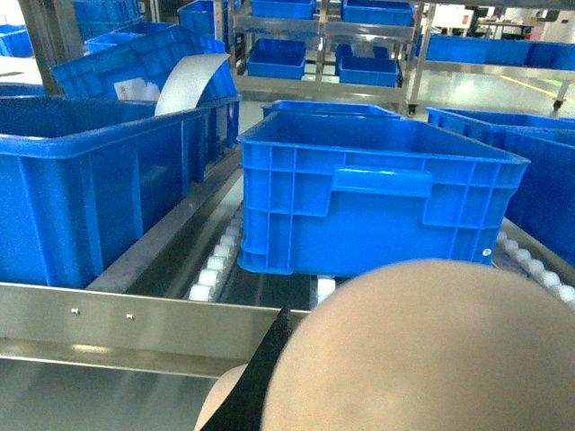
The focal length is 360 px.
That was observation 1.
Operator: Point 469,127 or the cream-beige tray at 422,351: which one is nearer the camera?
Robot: Looks like the cream-beige tray at 422,351.
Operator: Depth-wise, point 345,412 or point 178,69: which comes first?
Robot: That's point 345,412.
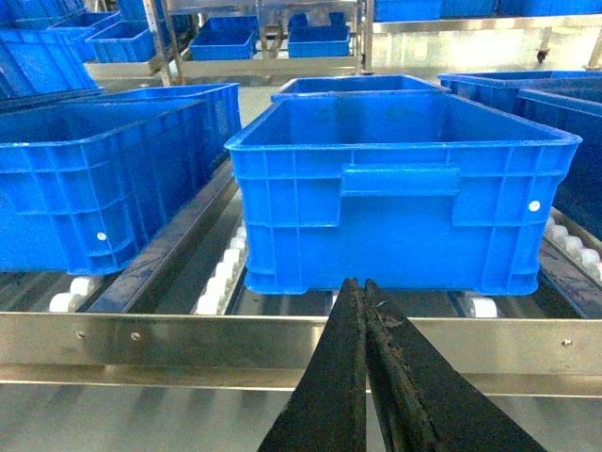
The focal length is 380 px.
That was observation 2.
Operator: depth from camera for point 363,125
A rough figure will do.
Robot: It's about 30 inches away.
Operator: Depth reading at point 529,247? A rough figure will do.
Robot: Close to 14 inches.
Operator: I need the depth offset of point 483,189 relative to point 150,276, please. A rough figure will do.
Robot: Roughly -4 inches.
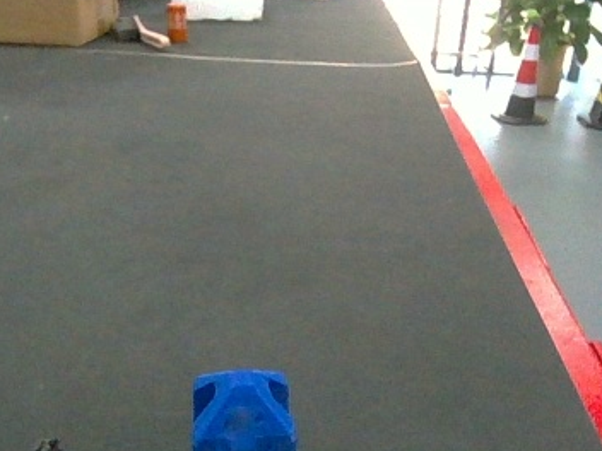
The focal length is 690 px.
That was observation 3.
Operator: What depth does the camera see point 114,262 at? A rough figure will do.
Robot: Roughly 24 inches.
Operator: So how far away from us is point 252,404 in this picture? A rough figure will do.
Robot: Looks like 12 inches.
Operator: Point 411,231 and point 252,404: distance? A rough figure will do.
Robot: About 18 inches apart.
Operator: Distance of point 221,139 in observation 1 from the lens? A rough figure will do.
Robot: Looks like 40 inches.
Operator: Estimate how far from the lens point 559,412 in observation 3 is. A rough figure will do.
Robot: Estimated at 17 inches.
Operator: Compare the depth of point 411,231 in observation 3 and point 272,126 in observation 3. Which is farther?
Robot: Point 272,126 in observation 3, it's more distant.
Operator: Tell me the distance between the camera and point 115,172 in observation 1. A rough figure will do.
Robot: 16 inches or so.
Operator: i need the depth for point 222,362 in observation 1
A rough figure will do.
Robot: 16 inches from the camera.
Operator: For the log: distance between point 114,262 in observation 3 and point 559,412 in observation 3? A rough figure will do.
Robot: They're about 15 inches apart.
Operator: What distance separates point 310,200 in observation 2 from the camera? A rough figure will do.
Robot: That's 14 inches.
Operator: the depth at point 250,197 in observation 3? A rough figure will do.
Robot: Depth: 31 inches.
